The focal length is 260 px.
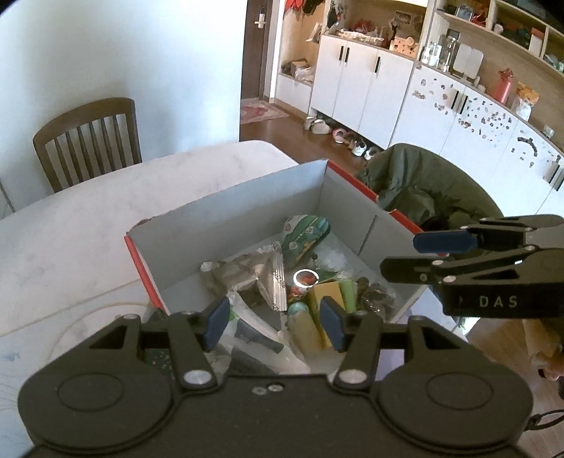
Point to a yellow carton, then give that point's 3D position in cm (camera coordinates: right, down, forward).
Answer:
[326,289], at (5.4, 5.4, 28.1)

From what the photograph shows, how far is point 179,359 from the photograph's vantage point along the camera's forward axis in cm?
6.7

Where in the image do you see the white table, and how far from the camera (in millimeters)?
[106,218], 378 millimeters

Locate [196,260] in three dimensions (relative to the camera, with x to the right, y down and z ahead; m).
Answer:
(-0.100, 0.025, 0.311)

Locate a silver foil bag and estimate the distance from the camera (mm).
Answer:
[253,274], 284 mm

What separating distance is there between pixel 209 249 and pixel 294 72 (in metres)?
2.716

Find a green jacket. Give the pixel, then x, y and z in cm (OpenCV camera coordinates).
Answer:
(422, 187), at (40.7, -14.7, 64.4)

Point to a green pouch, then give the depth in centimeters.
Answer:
(307,234), 32.3 centimeters

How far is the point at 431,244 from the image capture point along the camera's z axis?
0.180 meters

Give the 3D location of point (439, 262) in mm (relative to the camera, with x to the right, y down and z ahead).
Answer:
(102, 14, 142)

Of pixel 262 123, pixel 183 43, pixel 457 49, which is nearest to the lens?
pixel 183 43

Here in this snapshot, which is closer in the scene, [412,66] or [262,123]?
[412,66]

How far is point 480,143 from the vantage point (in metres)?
1.197

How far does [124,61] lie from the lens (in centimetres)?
74.6

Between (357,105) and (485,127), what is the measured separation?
1101 mm

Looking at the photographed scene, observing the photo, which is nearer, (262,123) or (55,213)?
(55,213)

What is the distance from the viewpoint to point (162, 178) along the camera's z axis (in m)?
0.461

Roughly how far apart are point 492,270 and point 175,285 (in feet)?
1.057

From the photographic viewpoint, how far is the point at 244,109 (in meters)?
2.621

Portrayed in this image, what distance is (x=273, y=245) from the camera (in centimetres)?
33.4

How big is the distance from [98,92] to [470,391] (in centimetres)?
125.2

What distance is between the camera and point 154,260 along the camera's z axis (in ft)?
0.873

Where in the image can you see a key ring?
(305, 277)
